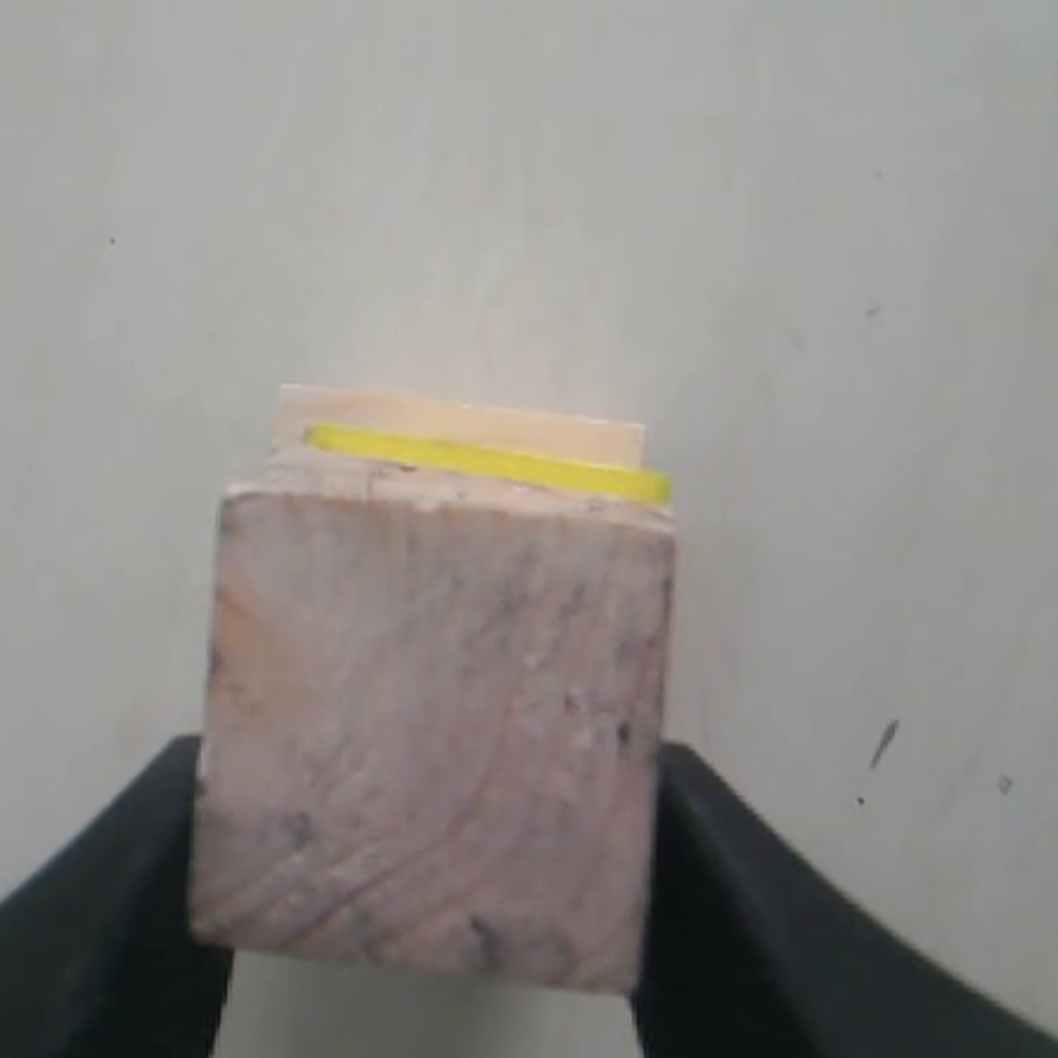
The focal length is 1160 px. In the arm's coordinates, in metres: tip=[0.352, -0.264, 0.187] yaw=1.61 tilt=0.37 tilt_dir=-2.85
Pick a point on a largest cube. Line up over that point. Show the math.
Largest cube: pixel (436, 685)
Going straight down, the gripper lands at: (444, 826)
Gap right in the image: about 0.002 m
Gap up in the image: about 0.019 m
Image right, in the arm's axes = (cos(yaw), sin(yaw)) = (cos(1.61), sin(1.61)) = (-0.039, 0.999)
Image up, in the arm's axes = (-sin(yaw), cos(yaw)) = (-0.999, -0.039)
Move = gap right * image right + gap up * image up = 0.002 * (-0.039, 0.999) + 0.019 * (-0.999, -0.039) = (-0.019, 0.001) m
Goal = tip + move = (0.352, -0.264) + (-0.019, 0.001) = (0.333, -0.263) m
Length of the move = sqrt((-0.019)^2 + 0.001^2) = 0.019 m
Already lined up (within 0.02 m)? 0.019 < 0.02, so yes
